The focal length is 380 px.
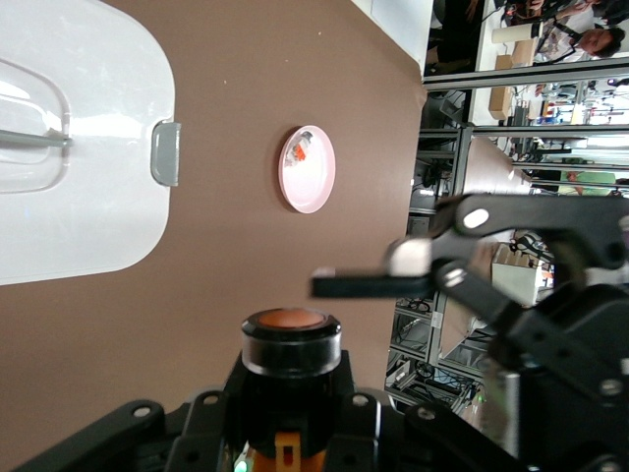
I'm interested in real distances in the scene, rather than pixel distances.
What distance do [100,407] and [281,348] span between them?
1.766 ft

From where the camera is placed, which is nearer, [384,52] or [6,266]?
[6,266]

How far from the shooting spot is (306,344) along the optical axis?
0.12 metres

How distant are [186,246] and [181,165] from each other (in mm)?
125

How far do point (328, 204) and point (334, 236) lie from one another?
0.09 meters

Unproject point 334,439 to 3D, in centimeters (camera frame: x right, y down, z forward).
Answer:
(0.4, 4.9, 9.3)

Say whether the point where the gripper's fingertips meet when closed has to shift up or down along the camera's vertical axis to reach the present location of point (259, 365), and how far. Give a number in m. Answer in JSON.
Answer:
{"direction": "up", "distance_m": 0.021}

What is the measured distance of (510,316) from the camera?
0.504ft

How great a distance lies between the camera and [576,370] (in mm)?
148

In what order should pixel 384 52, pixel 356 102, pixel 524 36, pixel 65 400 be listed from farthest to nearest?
1. pixel 524 36
2. pixel 384 52
3. pixel 356 102
4. pixel 65 400

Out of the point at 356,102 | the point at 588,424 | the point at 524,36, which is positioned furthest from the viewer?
the point at 524,36

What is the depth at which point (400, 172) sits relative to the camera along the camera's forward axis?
1221 mm

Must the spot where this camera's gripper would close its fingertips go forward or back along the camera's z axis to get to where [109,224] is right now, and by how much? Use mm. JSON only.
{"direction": "forward", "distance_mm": 187}

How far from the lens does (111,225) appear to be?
353 mm

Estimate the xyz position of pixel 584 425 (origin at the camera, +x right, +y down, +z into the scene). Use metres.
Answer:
(0.103, 0.071, 0.146)

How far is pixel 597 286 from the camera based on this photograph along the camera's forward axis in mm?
158

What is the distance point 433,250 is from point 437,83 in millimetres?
1234

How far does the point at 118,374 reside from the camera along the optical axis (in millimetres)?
542

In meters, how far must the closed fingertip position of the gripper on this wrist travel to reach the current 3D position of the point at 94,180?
0.28

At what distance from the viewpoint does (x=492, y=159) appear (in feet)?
7.23

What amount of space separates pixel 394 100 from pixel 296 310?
1.08 meters

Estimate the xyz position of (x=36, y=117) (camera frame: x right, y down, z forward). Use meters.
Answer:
(-0.219, -0.096, 0.295)

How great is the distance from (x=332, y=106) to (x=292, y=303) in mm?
456

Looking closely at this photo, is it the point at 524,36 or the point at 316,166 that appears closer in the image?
the point at 316,166

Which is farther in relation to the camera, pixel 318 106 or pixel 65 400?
pixel 318 106

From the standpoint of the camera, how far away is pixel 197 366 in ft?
2.16

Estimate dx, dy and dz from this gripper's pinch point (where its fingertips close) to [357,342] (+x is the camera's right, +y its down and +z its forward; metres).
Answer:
(0.131, 0.249, 0.995)
